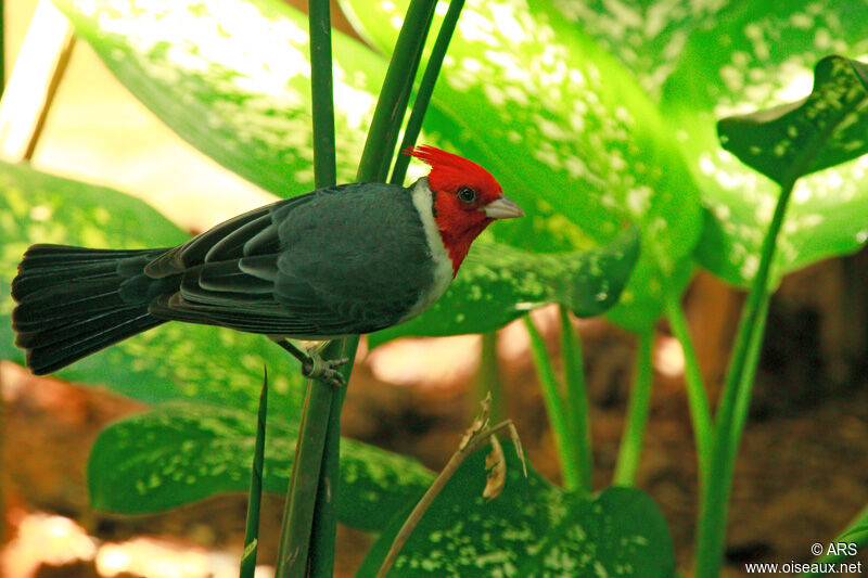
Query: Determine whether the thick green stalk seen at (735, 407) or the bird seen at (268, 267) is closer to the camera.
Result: bird
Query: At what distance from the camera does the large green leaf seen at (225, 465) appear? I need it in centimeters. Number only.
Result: 59.0
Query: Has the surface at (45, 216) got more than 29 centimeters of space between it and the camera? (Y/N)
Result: Y
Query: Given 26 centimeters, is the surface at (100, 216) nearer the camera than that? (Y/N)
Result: N
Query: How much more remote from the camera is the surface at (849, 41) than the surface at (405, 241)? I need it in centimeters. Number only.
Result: 21.0
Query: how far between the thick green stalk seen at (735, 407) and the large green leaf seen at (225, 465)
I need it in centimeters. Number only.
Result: 23.5
